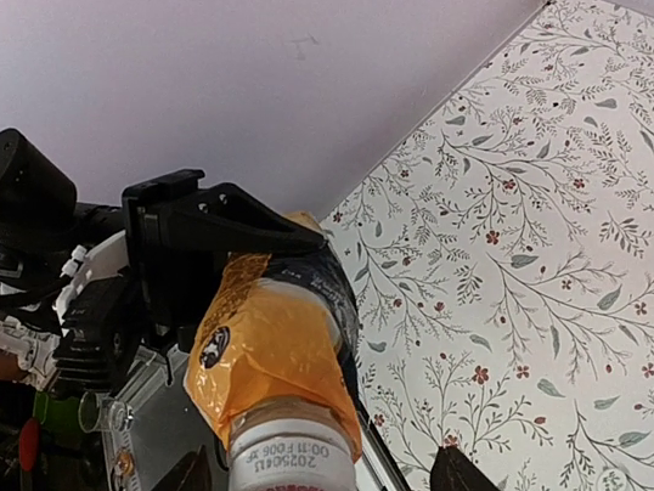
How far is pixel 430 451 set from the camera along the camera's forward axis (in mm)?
394

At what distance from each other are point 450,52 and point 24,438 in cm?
271.5

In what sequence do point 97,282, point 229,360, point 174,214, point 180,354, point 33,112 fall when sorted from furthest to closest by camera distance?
point 180,354, point 33,112, point 174,214, point 97,282, point 229,360

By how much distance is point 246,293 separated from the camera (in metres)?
0.13

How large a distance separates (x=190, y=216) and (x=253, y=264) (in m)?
0.04

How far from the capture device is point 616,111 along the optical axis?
0.42m

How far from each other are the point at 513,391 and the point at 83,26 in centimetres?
63.5

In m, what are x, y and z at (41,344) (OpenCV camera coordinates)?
(-0.870, 0.297, 1.031)

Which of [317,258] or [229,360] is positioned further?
[317,258]

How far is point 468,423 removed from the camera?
385 millimetres

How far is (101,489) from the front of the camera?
198.7 centimetres

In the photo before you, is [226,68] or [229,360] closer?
[229,360]

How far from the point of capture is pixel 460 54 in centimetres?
63.4

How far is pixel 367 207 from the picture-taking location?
2.008 feet

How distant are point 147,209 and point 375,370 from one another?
36.3 cm

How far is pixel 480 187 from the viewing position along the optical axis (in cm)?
50.8

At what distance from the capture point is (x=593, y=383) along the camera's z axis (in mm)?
327

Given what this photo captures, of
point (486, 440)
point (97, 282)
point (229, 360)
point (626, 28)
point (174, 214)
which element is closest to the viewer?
point (229, 360)

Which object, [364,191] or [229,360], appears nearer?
[229,360]

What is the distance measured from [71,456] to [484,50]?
3.08 meters

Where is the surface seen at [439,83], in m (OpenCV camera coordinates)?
(0.192, -0.277, 0.653)

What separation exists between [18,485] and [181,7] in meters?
3.61

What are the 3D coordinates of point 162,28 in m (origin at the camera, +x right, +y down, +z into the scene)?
(-0.202, -0.271, 0.439)
